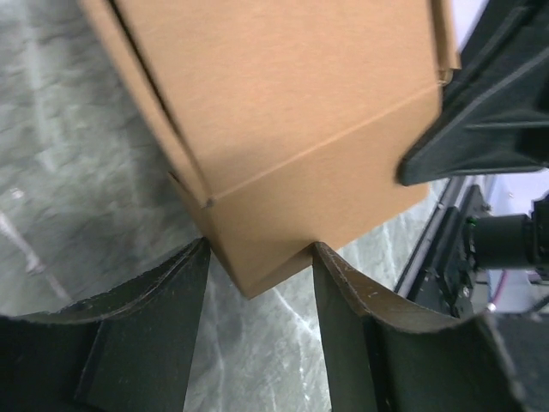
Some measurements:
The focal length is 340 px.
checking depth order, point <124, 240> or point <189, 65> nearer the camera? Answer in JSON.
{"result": "point <189, 65>"}
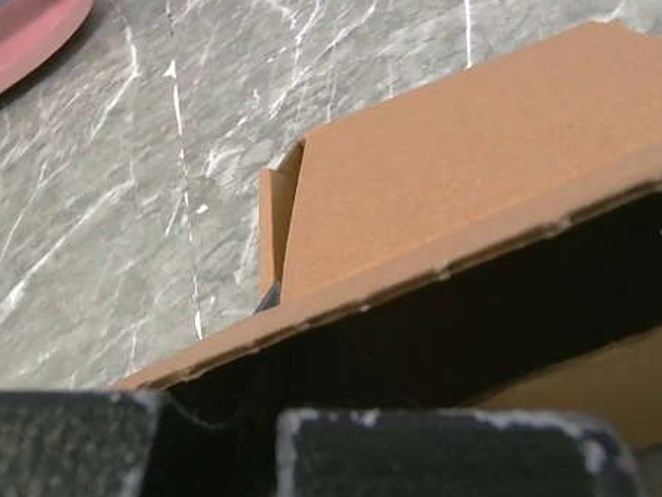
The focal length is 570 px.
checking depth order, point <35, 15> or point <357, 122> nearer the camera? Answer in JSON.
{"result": "point <357, 122>"}
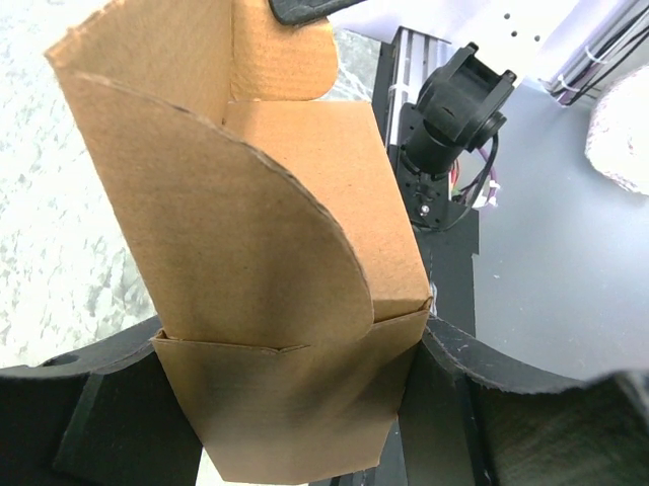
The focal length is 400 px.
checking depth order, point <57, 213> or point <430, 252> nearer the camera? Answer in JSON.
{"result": "point <57, 213>"}
